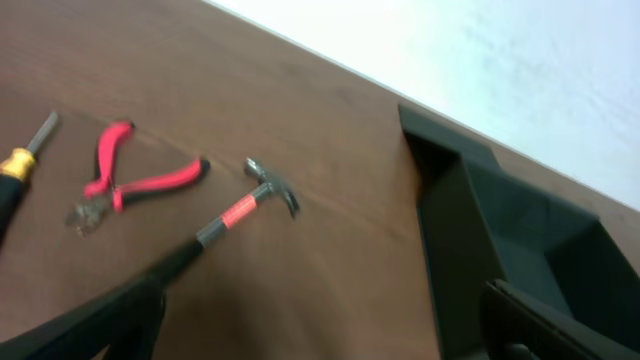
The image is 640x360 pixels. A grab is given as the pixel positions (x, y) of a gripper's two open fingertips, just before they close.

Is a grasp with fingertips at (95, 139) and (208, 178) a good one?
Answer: Yes

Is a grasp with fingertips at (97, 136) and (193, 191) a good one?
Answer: Yes

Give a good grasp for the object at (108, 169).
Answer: [[89, 140], [190, 195]]

